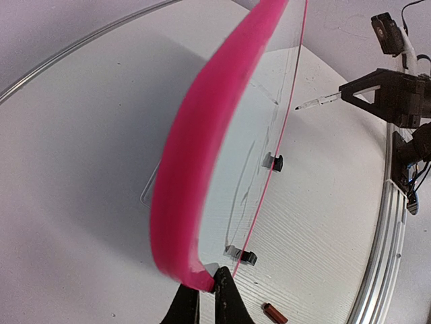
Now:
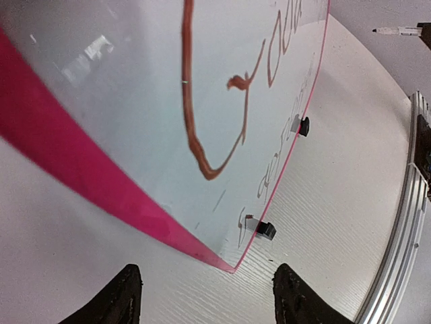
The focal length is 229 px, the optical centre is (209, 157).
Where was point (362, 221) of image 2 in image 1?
[341, 240]
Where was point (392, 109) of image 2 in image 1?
[367, 130]
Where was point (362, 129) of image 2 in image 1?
[336, 156]
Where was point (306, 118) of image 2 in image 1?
[280, 156]
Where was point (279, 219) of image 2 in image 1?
[261, 246]
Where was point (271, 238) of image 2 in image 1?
[253, 264]
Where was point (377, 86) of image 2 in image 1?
[350, 111]
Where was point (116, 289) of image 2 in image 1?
on the gripper
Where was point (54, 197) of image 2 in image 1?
[62, 238]
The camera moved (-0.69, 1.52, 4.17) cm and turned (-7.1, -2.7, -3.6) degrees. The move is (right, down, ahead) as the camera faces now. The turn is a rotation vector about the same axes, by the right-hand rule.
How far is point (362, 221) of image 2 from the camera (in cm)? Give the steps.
Same point in image 1: (341, 240)
Lens distortion: too large to triangulate
Depth ≈ 30.2 cm
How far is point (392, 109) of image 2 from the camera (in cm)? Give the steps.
Same point in image 1: (367, 130)
Lens distortion: too large to triangulate
Depth ≈ 42.9 cm
